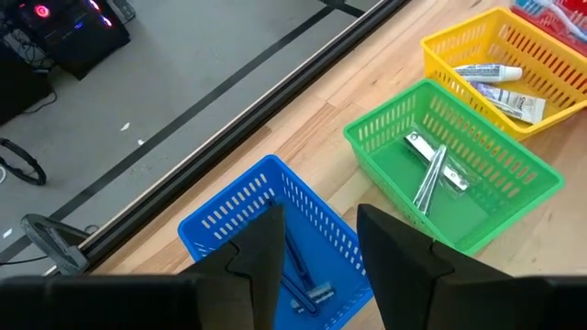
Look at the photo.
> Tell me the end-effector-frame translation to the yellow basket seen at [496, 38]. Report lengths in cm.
23.3cm right, then 8.2cm up, then 29.4cm forward
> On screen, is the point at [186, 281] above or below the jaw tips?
below
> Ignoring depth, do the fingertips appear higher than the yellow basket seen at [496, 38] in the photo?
no
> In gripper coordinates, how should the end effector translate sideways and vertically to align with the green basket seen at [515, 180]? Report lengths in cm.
18.8cm right, then 4.6cm down
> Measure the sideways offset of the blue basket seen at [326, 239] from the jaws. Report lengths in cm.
1.9cm right
